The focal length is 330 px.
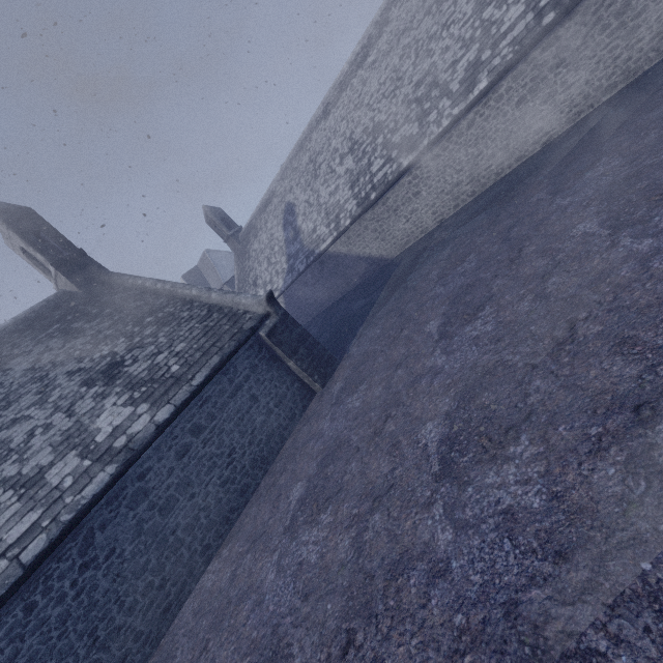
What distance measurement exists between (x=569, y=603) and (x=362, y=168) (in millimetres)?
17355

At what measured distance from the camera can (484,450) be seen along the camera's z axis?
4.05 m

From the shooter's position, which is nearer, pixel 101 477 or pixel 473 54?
pixel 101 477

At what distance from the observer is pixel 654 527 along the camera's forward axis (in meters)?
2.41

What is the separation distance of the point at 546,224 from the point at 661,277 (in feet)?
12.2

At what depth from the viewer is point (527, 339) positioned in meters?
4.93

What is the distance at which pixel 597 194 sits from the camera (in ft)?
21.4

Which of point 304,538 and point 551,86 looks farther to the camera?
point 551,86

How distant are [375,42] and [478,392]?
64.0ft

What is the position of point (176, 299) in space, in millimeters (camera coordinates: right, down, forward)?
(-5391, -1100, 11539)

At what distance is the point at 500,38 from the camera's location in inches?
432

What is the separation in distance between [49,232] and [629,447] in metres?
17.7

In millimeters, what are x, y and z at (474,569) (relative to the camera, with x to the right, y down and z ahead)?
(1353, 2243, 3127)

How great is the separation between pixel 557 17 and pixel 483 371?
1145 centimetres

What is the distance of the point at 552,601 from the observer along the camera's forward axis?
2.54m

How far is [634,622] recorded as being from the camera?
2.16 m

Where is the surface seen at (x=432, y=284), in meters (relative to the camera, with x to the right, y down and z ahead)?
(3.01, -1.40, 9.88)

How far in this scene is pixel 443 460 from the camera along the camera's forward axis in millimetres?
4418

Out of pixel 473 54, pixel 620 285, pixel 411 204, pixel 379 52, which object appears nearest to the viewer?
pixel 620 285

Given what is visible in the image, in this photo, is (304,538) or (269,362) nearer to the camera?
(304,538)

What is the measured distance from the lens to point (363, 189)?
53.7ft

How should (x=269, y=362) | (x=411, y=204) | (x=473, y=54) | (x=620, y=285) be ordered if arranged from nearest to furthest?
1. (x=620, y=285)
2. (x=269, y=362)
3. (x=473, y=54)
4. (x=411, y=204)

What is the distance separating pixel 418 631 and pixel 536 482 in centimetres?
180
